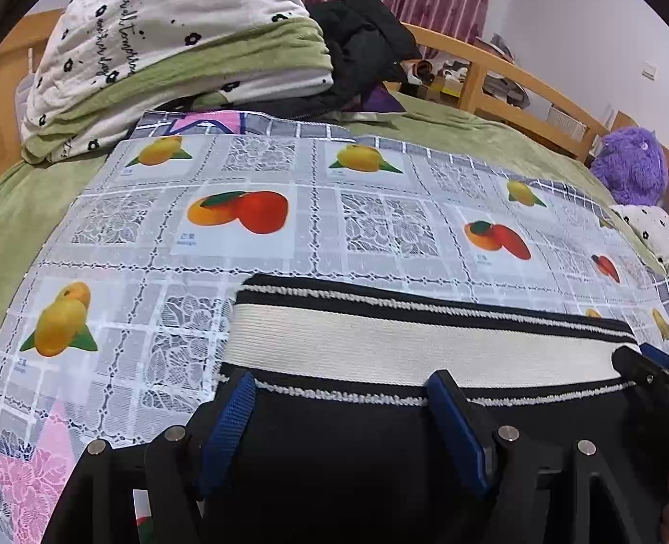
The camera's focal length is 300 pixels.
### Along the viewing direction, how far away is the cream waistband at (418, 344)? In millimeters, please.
115 mm.

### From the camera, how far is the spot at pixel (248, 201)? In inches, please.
10 in.

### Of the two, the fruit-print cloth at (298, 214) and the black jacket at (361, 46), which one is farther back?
The black jacket.

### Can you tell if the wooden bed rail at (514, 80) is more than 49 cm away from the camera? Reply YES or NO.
YES.

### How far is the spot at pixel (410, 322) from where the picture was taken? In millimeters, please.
119 mm.

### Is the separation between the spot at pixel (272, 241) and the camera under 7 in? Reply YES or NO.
NO.

